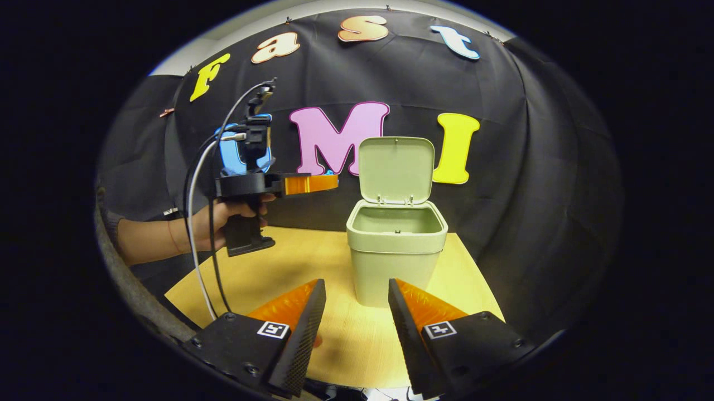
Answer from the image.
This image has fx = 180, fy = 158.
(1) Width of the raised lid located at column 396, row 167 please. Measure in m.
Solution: About 0.189 m.
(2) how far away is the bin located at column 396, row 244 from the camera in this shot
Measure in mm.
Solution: About 316 mm.
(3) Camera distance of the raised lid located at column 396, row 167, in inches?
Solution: About 17.1 in.
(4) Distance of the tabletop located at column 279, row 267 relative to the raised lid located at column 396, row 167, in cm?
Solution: About 54.5 cm.
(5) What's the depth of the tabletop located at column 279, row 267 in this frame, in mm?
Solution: About 578 mm.
